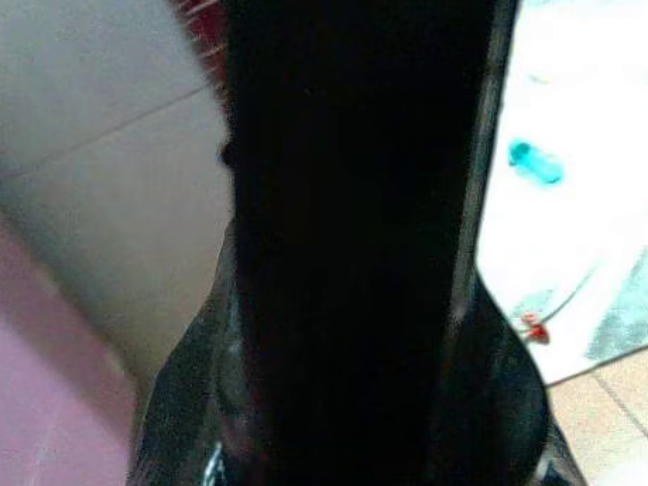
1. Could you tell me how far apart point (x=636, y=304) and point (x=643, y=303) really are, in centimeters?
1.2 cm
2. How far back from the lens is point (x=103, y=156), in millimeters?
710 mm
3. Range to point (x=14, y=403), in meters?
0.505 m
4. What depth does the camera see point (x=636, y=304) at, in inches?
44.2 in
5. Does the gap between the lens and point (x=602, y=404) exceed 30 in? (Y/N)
Y
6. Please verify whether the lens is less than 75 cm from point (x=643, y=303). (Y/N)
N
